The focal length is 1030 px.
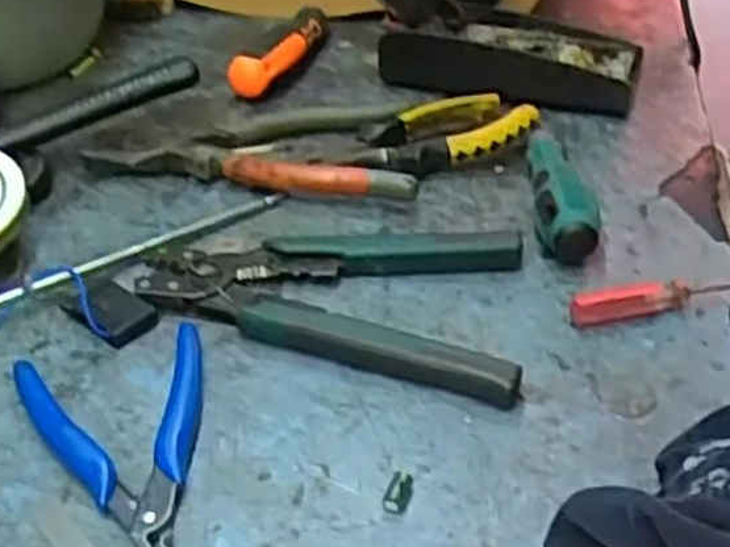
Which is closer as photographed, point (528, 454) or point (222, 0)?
point (528, 454)

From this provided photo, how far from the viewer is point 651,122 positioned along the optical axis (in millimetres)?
636

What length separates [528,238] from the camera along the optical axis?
1.796ft

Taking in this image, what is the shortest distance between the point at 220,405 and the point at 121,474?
2.05 inches

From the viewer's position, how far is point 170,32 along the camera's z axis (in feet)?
2.50

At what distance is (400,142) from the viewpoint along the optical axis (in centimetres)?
60.0

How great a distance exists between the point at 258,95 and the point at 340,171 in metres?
0.14

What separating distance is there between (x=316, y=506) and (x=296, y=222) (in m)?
0.20

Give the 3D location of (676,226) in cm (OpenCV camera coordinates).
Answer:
(16.4, -2.5, 54.7)

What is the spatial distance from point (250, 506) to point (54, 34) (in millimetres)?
396

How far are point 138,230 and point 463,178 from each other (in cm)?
18.5

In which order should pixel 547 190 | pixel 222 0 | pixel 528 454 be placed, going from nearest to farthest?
pixel 528 454
pixel 547 190
pixel 222 0

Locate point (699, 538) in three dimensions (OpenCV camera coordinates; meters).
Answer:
(0.079, 0.063, 0.246)

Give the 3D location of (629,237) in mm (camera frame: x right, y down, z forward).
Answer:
(138, -19, 543)

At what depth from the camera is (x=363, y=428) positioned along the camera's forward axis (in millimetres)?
427

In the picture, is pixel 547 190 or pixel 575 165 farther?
pixel 575 165

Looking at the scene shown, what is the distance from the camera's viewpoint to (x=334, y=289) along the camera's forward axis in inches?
19.61

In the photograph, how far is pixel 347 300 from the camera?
49.1 centimetres

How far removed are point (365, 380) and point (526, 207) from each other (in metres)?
0.17

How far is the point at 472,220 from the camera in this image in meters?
0.56

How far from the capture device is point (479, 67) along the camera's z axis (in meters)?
0.65

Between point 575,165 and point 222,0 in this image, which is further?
point 222,0

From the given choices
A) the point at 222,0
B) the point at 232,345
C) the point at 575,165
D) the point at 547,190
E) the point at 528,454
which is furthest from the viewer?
the point at 222,0
